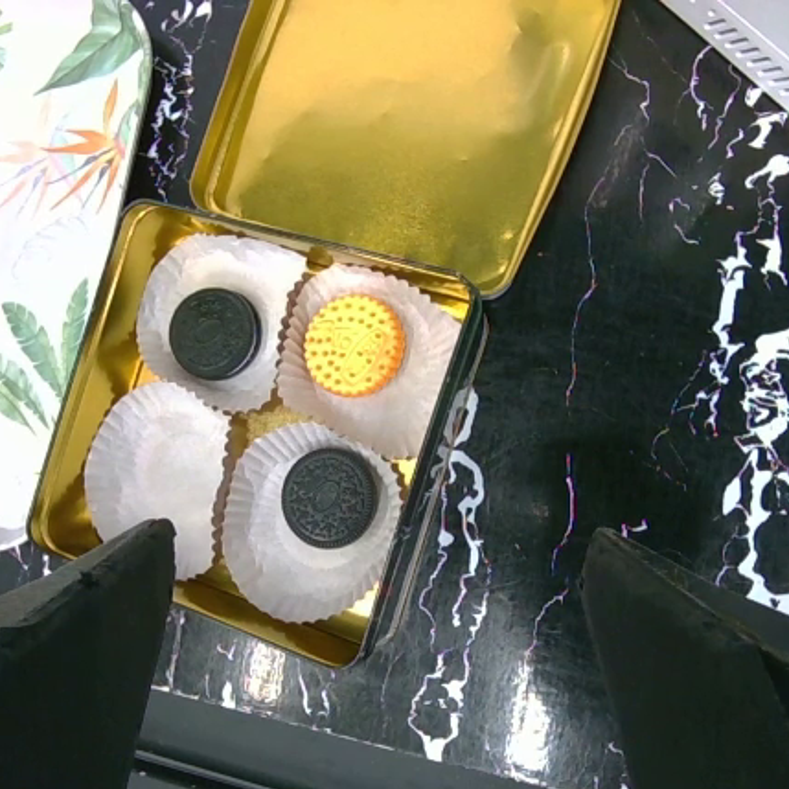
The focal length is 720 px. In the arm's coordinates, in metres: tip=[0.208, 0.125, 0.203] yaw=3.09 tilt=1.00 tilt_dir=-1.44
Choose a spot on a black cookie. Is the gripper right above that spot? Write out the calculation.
Black cookie: pixel (331, 488)
Going straight down, the gripper lands at: (486, 531)
Offset right in the image ≈ -0.068 m
Offset up in the image ≈ 0.021 m
Image right, in the arm's axes = (cos(yaw), sin(yaw)) = (cos(3.09), sin(3.09)) = (-0.999, 0.052)
Image up, in the arm's axes = (-sin(yaw), cos(yaw)) = (-0.052, -0.999)
Move = offset right * image right + offset up * image up = -0.068 * (-0.999, 0.052) + 0.021 * (-0.052, -0.999) = (0.067, -0.025) m
Target = tip + move = (0.208, 0.125) + (0.067, -0.025) = (0.275, 0.100) m
Distance to move = sqrt(0.067^2 + (-0.025)^2) = 0.072 m
Lined up (within 0.02 m)? 0.072 >= 0.02, so no
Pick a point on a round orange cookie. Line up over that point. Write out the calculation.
Round orange cookie: pixel (354, 348)
Going straight down, the gripper lands at: (486, 531)
Offset right in the image ≈ -0.055 m
Offset up in the image ≈ 0.084 m
Image right, in the arm's axes = (cos(yaw), sin(yaw)) = (cos(3.09), sin(3.09)) = (-0.999, 0.052)
Image up, in the arm's axes = (-sin(yaw), cos(yaw)) = (-0.052, -0.999)
Move = offset right * image right + offset up * image up = -0.055 * (-0.999, 0.052) + 0.084 * (-0.052, -0.999) = (0.051, -0.087) m
Target = tip + move = (0.208, 0.125) + (0.051, -0.087) = (0.259, 0.038) m
Distance to move = sqrt(0.051^2 + (-0.087)^2) = 0.101 m
Lined up to begin with (within 0.02 m)? 0.101 >= 0.02, so no
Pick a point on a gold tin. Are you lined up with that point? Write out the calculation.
Gold tin: pixel (405, 129)
Going straight down, the gripper lands at: (486, 531)
Offset right in the image ≈ -0.033 m
Offset up in the image ≈ 0.195 m
Image right, in the arm's axes = (cos(yaw), sin(yaw)) = (cos(3.09), sin(3.09)) = (-0.999, 0.052)
Image up, in the arm's axes = (-sin(yaw), cos(yaw)) = (-0.052, -0.999)
Move = offset right * image right + offset up * image up = -0.033 * (-0.999, 0.052) + 0.195 * (-0.052, -0.999) = (0.023, -0.197) m
Target = tip + move = (0.208, 0.125) + (0.023, -0.197) = (0.231, -0.072) m
Distance to move = sqrt(0.023^2 + (-0.197)^2) = 0.198 m
Lined up (within 0.02 m)? 0.198 >= 0.02, so no
